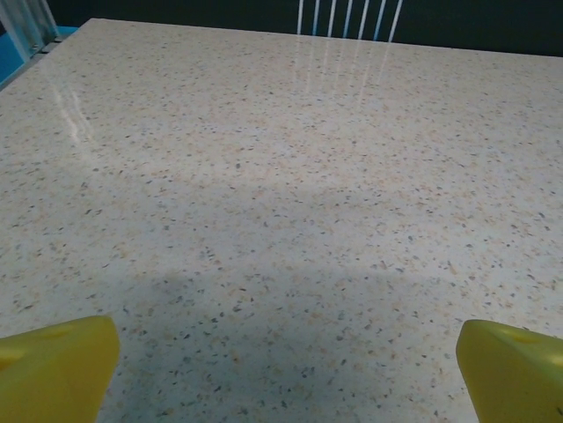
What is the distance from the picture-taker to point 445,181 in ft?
0.811

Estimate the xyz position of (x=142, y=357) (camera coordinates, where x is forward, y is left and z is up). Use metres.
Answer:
(0.157, 0.064, -0.067)

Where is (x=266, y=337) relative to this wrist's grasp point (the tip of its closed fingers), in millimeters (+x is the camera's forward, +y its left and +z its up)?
(73, 8, -27)

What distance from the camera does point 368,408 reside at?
0.147 meters

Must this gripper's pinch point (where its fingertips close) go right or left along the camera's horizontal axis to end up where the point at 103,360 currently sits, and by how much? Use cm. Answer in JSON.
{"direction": "left", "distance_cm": 4.7}

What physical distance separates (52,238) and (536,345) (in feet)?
0.742

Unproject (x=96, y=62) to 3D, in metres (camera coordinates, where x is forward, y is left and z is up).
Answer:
(0.339, 0.185, 0.149)

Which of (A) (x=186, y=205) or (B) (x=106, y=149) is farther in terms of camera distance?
(B) (x=106, y=149)

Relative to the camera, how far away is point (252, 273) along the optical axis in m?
0.189

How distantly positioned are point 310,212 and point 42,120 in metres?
0.230

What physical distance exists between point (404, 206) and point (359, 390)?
0.402 ft

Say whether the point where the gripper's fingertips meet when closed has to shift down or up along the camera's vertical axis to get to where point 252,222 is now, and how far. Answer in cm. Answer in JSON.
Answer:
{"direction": "up", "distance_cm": 2.7}

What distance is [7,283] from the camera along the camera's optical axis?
0.178 metres

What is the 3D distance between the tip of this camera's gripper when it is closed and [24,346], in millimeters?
60

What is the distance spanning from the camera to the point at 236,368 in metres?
0.156

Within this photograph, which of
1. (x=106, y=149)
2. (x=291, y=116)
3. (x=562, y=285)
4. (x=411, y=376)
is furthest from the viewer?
(x=291, y=116)

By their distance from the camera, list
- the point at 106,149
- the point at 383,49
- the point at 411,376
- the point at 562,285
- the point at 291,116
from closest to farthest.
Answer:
the point at 411,376 < the point at 562,285 < the point at 106,149 < the point at 291,116 < the point at 383,49

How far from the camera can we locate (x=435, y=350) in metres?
0.165

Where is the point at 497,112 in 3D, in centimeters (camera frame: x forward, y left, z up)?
(31.3, -20.0, 9.1)

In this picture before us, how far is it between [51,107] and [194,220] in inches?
7.18

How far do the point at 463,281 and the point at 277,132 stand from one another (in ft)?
0.555

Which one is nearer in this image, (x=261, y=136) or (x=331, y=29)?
(x=261, y=136)

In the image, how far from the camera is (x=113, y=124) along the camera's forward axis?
273 mm

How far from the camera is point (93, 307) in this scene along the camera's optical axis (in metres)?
0.171

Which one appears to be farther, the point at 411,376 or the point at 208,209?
the point at 208,209

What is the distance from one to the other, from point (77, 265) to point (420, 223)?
0.673ft

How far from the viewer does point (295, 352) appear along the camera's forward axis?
0.162 metres
